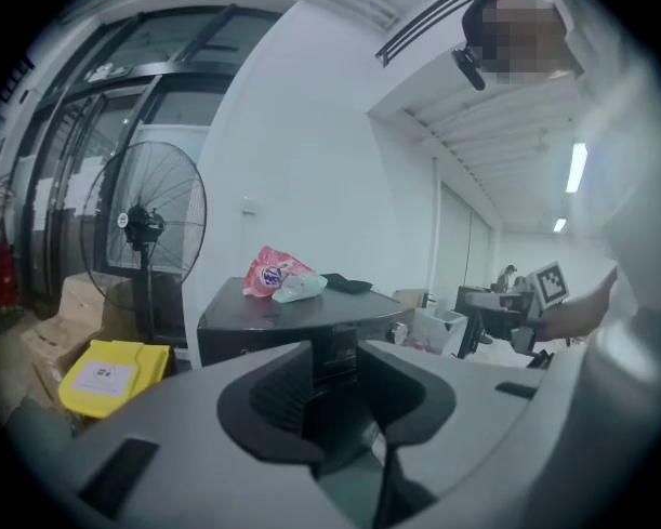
**Question:** Check which of point (219, 144) and the dark washing machine at (272, 321) is farther from the camera. Answer in a sentence.
**Answer:** In terms of distance to the camera, between point (219, 144) and the dark washing machine at (272, 321) the larger belongs to point (219, 144).

**Question:** Which sits in front relative to the camera, point (427, 260) or point (278, 265)? Answer in a sentence.
**Answer:** From the camera's viewpoint, the closer of point (427, 260) and point (278, 265) is point (278, 265).

**Question:** What's the range from the camera to point (250, 285)? Tell me briefly.
**Answer:** Measured from the camera, point (250, 285) is 48.3 centimetres away.

